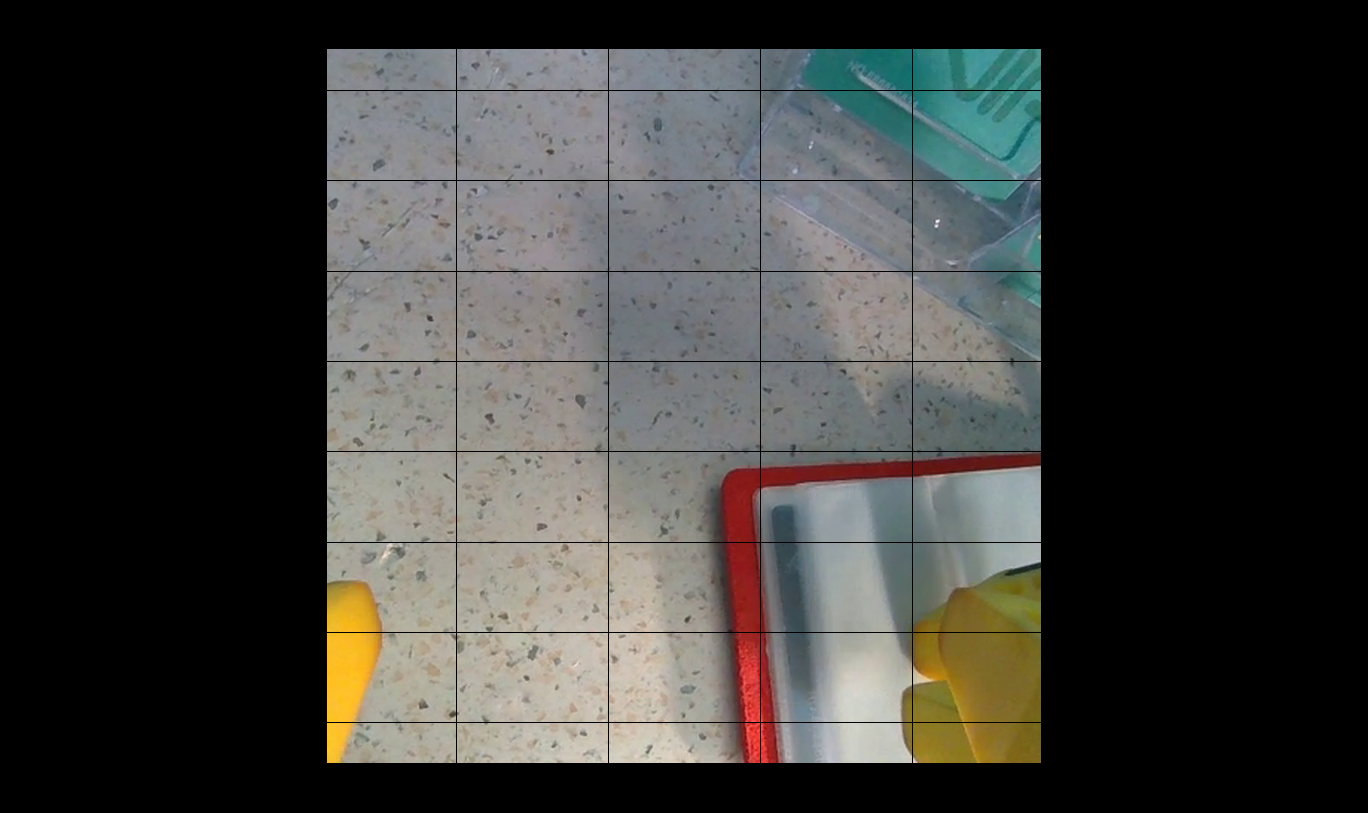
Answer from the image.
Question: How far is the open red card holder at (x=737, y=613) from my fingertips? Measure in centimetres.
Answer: 8.8

